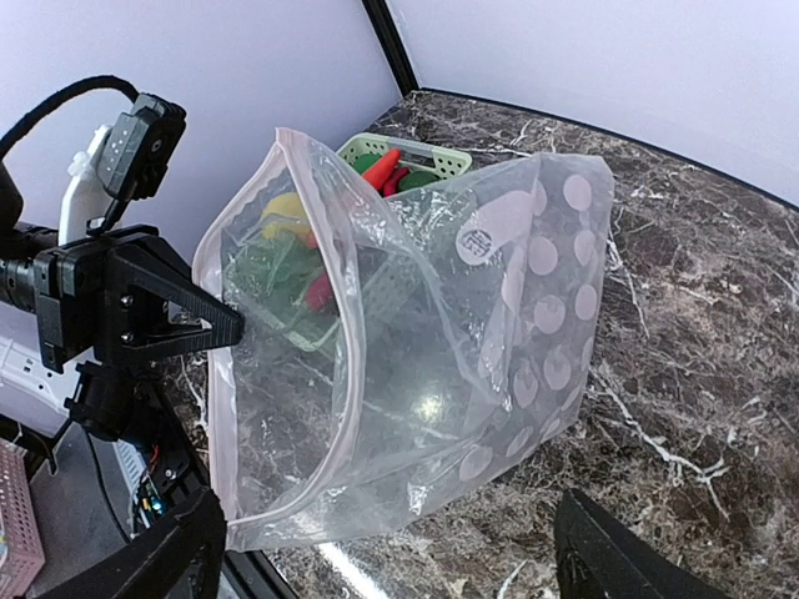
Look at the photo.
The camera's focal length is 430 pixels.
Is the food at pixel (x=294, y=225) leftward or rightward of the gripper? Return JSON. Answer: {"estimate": "left"}
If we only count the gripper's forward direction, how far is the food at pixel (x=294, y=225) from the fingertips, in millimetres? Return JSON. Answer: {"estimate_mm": 127}
